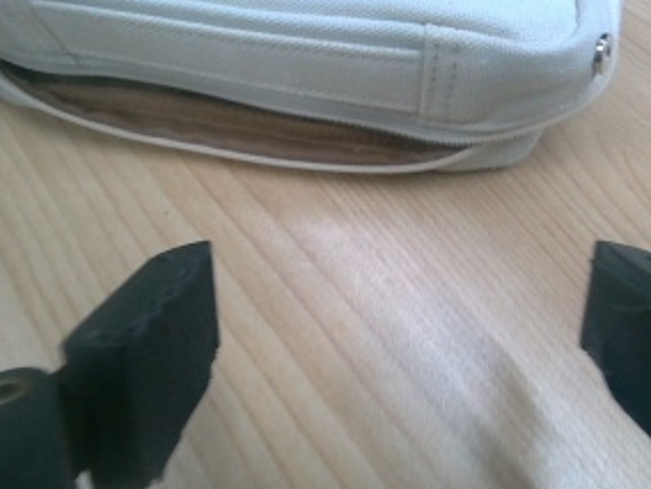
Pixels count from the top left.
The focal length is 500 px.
- the point at (88, 343) distance from viewpoint (inches): 2.5
- the point at (594, 152) depth from viewpoint (inches): 6.2
- closer: the point at (246, 159) or the point at (260, 455): point at (260, 455)
